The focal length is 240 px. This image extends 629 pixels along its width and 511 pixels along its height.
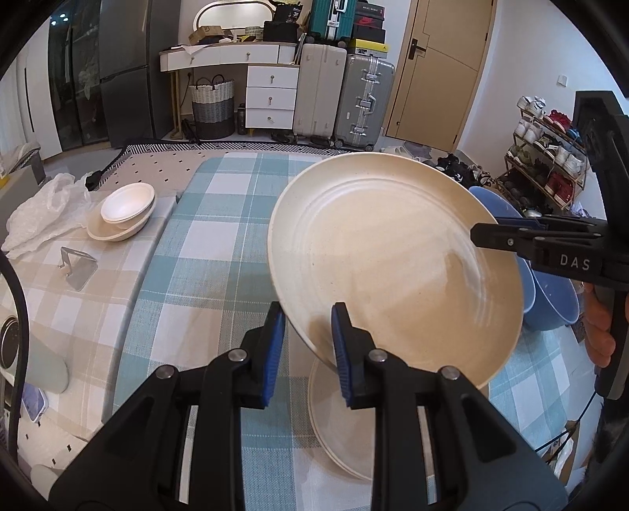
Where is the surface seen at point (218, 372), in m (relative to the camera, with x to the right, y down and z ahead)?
(-0.031, 0.042, 0.070)

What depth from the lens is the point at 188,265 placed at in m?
0.350

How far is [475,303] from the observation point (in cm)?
18.3

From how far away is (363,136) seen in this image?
1987mm

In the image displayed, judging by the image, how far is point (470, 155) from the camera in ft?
8.034

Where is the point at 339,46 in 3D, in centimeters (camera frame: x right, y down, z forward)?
(24.7, -161.2, 144.9)

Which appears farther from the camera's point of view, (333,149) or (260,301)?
(333,149)

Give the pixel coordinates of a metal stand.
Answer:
[76,267]

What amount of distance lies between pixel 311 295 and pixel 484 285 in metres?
0.169

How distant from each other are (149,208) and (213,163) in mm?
203

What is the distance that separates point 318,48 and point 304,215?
6.328 feet

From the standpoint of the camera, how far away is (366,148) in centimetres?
207.7

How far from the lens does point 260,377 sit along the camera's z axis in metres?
0.074

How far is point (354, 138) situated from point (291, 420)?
216.9 centimetres

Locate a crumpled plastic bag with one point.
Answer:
(43, 212)

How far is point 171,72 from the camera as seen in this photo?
1.490 m

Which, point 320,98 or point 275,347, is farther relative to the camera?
point 320,98

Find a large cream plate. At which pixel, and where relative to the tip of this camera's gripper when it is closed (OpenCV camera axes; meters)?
(393,267), offset (0.073, -0.017, 0.069)

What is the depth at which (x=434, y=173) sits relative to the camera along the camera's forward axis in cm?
23.7

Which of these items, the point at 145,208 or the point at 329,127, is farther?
the point at 329,127
